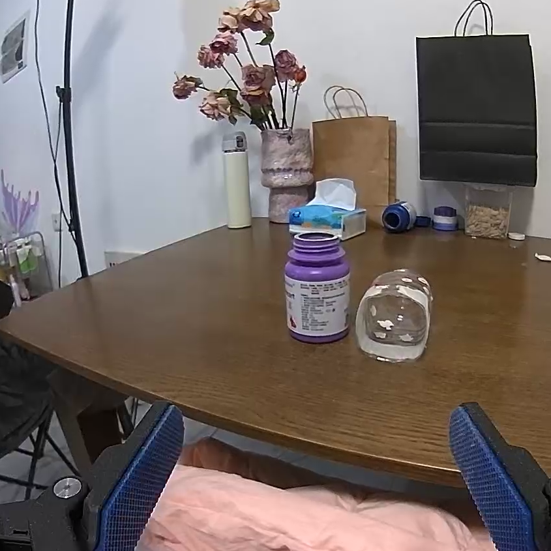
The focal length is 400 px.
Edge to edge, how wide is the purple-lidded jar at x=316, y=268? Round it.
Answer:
6 centimetres.
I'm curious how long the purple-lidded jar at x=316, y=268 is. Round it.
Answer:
11 centimetres.
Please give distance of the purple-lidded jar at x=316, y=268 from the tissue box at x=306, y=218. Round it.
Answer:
48 centimetres.
